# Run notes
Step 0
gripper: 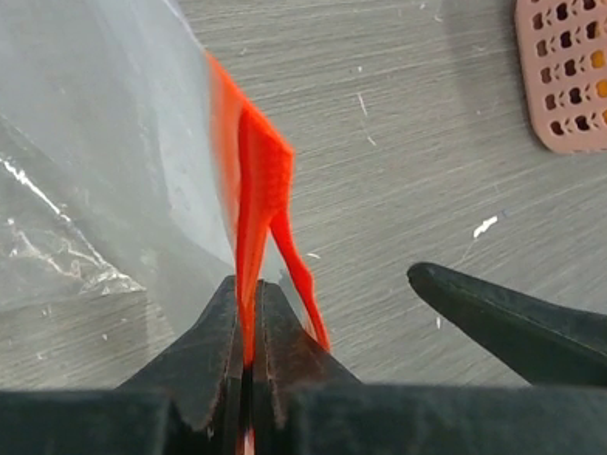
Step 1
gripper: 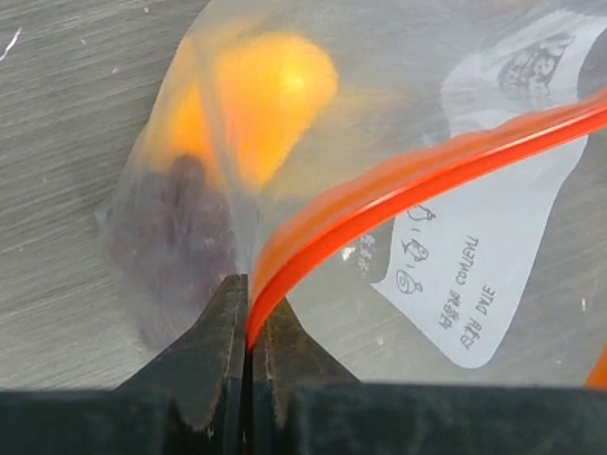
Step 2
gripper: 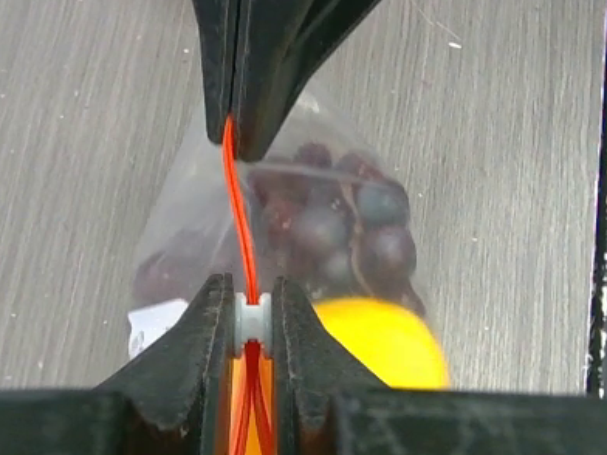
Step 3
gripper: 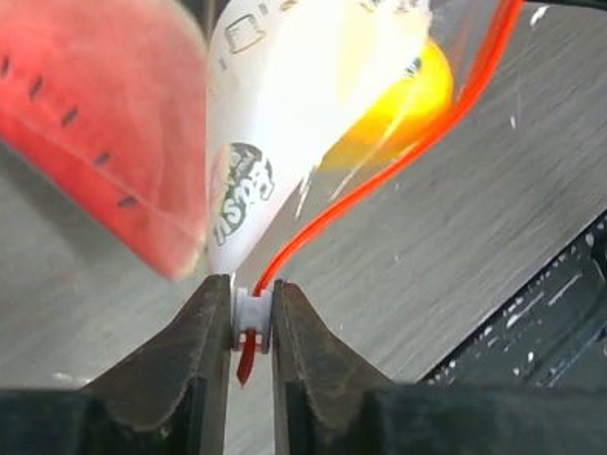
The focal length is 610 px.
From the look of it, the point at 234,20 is 6.7 inches from the camera.
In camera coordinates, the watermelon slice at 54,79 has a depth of 8.1 inches.
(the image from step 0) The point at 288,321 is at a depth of 4.5 inches.
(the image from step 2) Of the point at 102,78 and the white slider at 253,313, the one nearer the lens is the white slider at 253,313.
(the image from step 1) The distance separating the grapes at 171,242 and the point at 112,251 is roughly 1.6 inches.
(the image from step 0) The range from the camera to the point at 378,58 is 17.3 inches.
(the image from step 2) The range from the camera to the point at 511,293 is 15.1 inches.
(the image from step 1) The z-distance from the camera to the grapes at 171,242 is 13.6 inches.
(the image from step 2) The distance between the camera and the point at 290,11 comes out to 5.0 inches.
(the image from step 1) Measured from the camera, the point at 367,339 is 15.8 inches away.
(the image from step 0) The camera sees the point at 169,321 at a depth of 13.3 inches.
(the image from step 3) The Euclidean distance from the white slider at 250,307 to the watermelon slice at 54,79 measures 4.8 inches.
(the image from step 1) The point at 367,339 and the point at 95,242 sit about 7.3 inches from each other.
